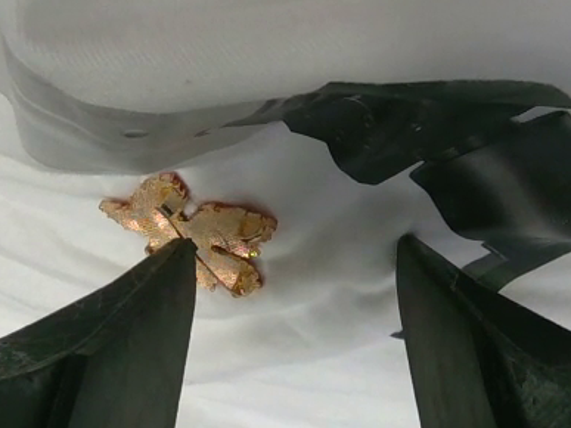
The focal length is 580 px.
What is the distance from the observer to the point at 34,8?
7.5cm

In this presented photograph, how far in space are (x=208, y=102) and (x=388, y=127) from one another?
50mm

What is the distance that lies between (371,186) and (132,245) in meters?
0.078

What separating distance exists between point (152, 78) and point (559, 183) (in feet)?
0.278

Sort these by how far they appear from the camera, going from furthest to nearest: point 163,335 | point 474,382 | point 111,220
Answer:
point 111,220
point 163,335
point 474,382

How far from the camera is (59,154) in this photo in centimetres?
10.6

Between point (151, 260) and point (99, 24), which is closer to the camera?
point (99, 24)

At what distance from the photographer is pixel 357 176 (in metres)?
0.131

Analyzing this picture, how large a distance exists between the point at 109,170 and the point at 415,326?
73 mm

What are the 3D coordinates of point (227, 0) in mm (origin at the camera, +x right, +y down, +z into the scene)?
(-8, -31, 82)

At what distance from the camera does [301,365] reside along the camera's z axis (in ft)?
0.674

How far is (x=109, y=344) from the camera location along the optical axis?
84 millimetres

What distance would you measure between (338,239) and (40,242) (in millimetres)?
95

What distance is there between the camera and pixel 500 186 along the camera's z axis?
0.122m

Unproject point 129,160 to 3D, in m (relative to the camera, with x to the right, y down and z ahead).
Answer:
(-0.027, -0.009, 0.101)

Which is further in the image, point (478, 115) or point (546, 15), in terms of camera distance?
point (478, 115)

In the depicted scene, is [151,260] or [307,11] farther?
[151,260]

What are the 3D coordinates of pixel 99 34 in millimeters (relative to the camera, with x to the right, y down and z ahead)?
(-24, -23, 75)

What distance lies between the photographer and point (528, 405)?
0.066 meters

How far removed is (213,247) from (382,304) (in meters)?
0.050

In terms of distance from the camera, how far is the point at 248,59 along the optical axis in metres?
0.070

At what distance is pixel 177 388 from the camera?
129mm

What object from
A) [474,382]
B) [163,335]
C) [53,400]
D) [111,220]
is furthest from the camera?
[111,220]
